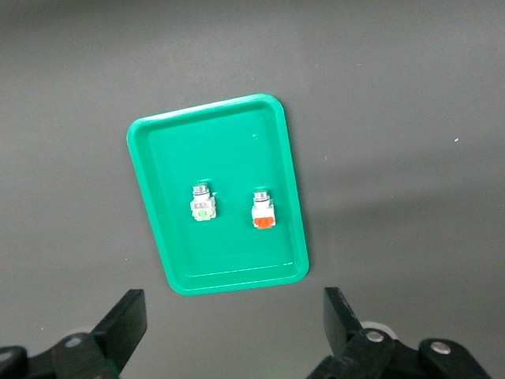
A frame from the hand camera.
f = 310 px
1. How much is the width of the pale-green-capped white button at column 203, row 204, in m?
0.040 metres, roughly.
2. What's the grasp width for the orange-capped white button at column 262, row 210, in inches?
About 1.5 inches, judging by the image.
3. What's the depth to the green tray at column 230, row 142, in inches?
Roughly 20.4 inches from the viewpoint.
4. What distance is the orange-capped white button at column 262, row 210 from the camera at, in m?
Somewhere near 0.513 metres.
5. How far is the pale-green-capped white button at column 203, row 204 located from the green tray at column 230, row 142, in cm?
They're about 11.4 centimetres apart.
